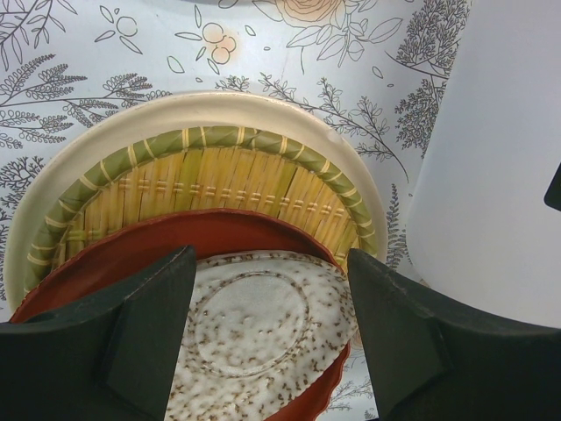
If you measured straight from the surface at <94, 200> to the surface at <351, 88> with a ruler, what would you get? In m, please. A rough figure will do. 0.14 meters
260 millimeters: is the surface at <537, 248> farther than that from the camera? no
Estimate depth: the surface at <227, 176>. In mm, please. 159 millimeters
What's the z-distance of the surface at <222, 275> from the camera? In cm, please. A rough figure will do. 17 centimeters
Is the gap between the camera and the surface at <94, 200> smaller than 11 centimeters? no
